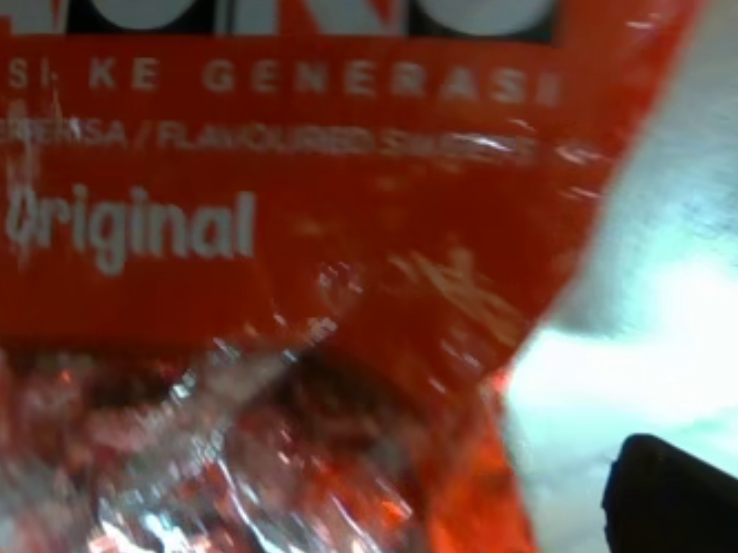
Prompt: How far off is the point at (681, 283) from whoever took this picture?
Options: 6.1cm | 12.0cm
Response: 12.0cm

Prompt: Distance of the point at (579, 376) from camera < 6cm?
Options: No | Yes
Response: No

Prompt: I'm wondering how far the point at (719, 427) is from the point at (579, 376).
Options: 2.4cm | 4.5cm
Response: 2.4cm

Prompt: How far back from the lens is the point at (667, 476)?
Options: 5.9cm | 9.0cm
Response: 9.0cm

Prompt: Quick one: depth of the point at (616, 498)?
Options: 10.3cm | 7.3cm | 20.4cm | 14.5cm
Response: 10.3cm

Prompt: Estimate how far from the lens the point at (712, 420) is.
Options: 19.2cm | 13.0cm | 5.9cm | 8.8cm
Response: 13.0cm

